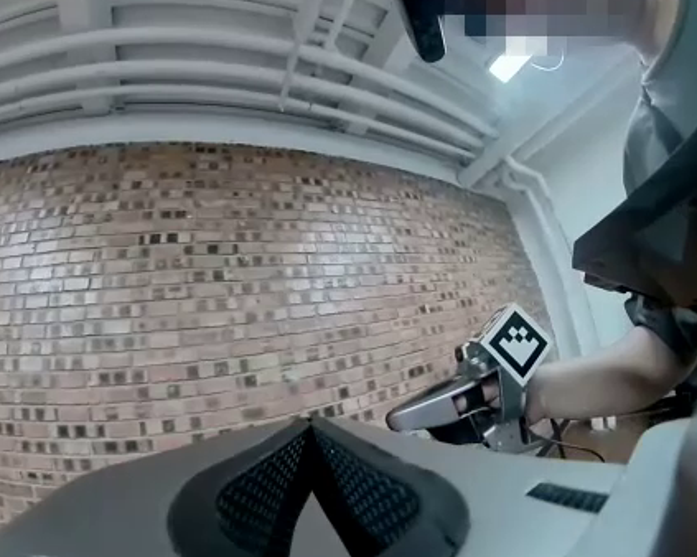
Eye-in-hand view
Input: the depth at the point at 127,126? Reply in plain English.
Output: Depth: 91.3 cm.
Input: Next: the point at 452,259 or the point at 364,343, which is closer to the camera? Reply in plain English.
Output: Closer: the point at 364,343
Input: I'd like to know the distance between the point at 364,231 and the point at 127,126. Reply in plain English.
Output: My estimate is 145.6 cm.
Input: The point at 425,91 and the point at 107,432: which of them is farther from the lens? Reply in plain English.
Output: That's the point at 425,91.
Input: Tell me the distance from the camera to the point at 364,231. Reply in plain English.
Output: 136.1 cm, roughly.
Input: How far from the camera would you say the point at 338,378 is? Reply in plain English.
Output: It's 99.9 cm away.
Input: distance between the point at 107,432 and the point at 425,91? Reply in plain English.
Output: roughly 228.7 cm
